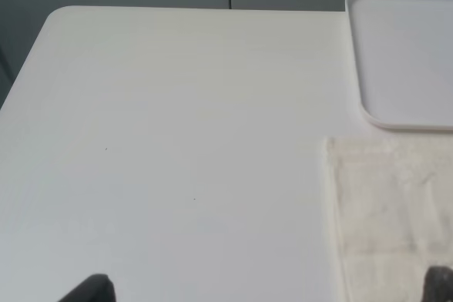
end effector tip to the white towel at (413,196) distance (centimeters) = 36.9
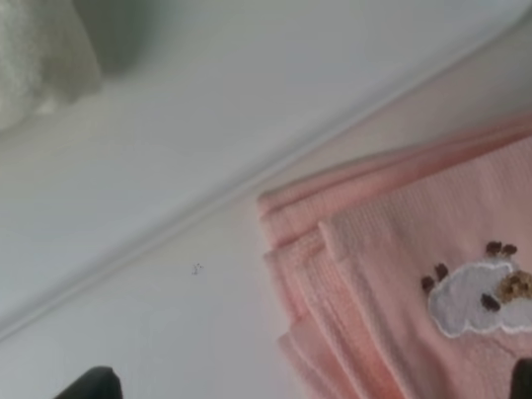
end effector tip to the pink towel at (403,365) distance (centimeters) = 11.1
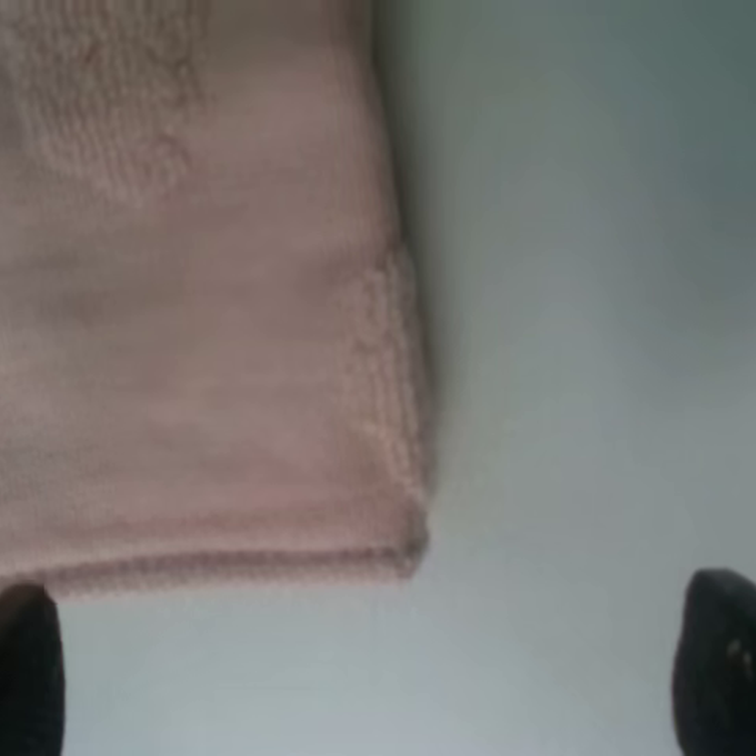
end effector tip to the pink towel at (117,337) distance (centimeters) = 5.7
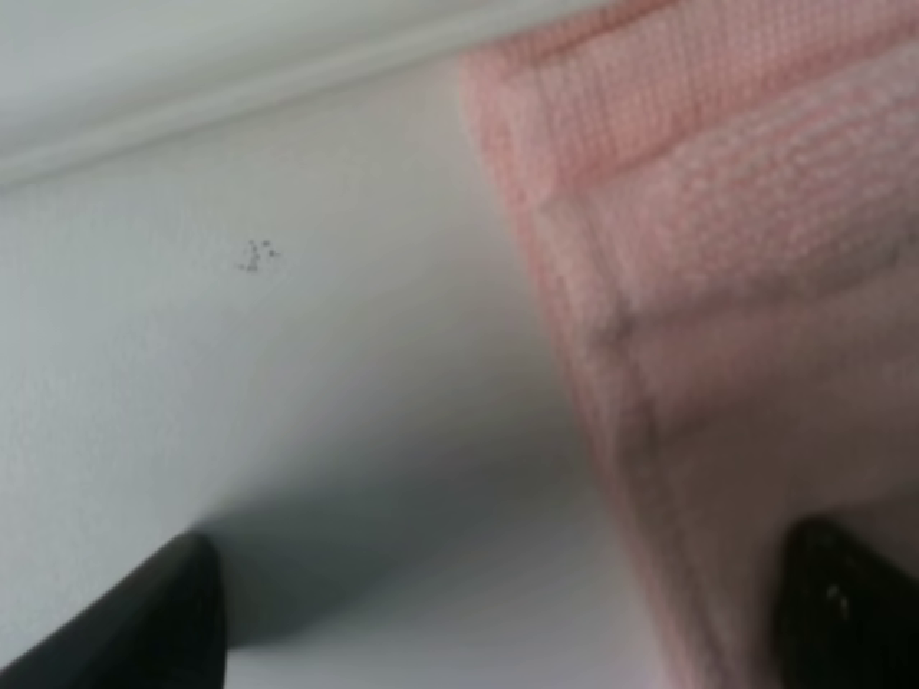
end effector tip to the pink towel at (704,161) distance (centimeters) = 6.1
